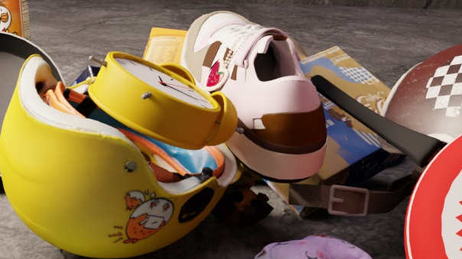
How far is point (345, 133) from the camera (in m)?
0.801
